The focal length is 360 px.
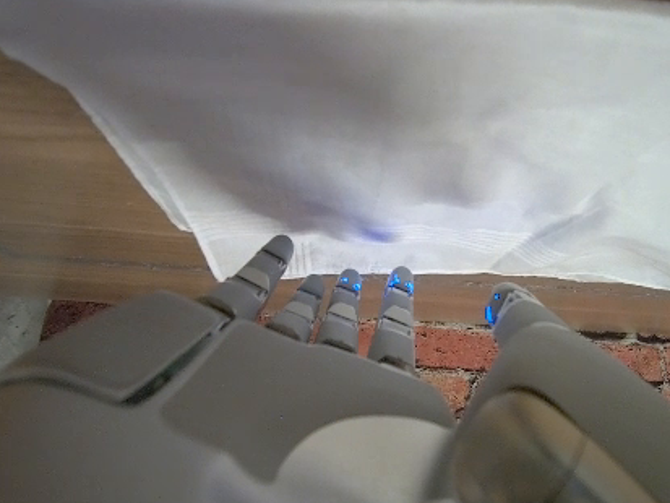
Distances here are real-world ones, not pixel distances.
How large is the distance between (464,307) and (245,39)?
1.387 feet

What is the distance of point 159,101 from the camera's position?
12.2 centimetres

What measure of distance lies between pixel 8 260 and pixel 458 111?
17.26 inches

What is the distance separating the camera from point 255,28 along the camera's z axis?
0.094 meters

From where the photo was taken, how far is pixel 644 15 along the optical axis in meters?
0.080

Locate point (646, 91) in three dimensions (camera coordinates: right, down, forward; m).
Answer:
(0.090, -0.043, 0.097)

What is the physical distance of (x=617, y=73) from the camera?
0.092 metres

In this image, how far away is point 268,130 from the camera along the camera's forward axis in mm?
127

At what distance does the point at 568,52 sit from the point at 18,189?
26.3 centimetres

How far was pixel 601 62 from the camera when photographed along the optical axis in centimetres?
8.9

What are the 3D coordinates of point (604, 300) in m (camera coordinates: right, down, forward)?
(0.296, 0.050, 0.368)

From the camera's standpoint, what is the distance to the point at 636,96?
9.8 cm

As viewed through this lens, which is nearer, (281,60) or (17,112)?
(281,60)

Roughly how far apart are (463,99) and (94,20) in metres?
0.101

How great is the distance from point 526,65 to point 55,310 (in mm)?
711

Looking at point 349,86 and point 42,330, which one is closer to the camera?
point 349,86

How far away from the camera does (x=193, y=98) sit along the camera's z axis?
0.118 meters

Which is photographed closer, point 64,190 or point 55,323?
point 64,190

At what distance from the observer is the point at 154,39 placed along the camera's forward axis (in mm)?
104

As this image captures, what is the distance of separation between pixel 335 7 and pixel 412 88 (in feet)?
0.097

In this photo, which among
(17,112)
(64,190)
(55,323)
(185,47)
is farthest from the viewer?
(55,323)

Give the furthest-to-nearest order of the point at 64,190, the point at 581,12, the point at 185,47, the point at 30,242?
1. the point at 30,242
2. the point at 64,190
3. the point at 185,47
4. the point at 581,12

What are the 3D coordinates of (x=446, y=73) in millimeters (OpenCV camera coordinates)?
(31, -45, 98)
